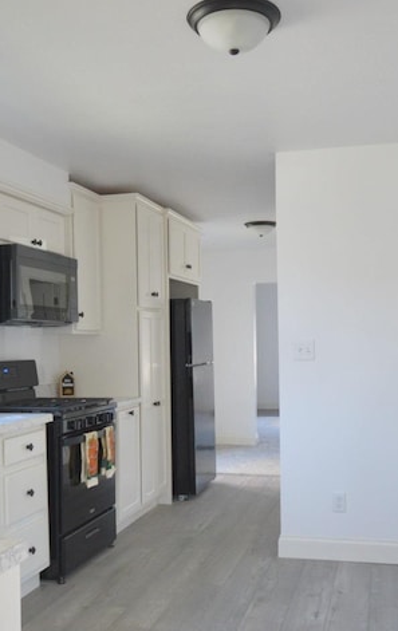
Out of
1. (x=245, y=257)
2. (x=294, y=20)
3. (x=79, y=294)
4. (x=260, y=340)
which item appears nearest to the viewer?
(x=294, y=20)

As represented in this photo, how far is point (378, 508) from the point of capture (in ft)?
12.9

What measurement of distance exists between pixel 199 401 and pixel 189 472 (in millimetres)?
565

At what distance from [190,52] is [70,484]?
2.30 meters

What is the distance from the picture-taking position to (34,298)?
3.83 m

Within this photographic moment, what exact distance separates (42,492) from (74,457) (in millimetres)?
281

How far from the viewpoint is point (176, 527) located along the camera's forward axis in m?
4.68

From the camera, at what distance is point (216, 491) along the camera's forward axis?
19.1ft

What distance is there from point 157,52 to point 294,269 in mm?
1759

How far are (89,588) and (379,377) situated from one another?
6.41ft

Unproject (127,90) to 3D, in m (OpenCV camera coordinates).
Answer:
(-0.30, -0.95, 2.99)

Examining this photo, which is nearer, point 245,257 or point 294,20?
point 294,20

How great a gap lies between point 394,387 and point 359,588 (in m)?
1.10

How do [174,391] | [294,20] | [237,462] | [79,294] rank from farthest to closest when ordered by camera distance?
1. [237,462]
2. [174,391]
3. [79,294]
4. [294,20]

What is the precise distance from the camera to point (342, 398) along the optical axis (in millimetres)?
3998

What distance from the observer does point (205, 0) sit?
2216mm

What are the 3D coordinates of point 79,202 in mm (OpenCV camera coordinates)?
(-791, -740, 4632)

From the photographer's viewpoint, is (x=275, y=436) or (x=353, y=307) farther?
(x=275, y=436)

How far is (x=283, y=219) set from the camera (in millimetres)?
4082

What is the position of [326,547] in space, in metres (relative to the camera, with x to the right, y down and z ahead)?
(0.74, 1.35, 3.99)

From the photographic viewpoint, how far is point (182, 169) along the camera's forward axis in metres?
4.46

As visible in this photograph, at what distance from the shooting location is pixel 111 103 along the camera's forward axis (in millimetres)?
3162
